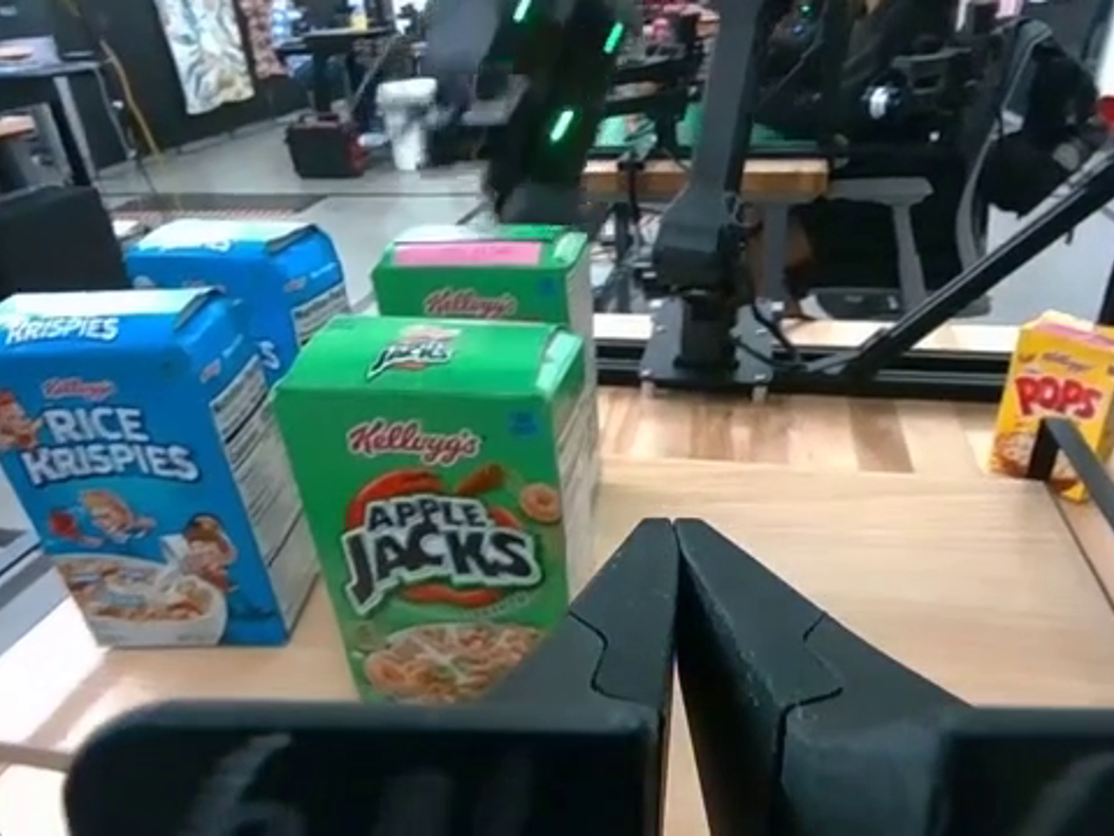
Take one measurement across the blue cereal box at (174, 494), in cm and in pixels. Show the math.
Physical size ≈ 13.1 cm
Endpoints: (67, 293), (254, 644)
Size in pixels = √((254 − 67)² + (644 − 293)²) = 398 px
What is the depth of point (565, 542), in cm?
19.6
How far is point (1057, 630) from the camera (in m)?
0.27
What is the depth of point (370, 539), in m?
0.20
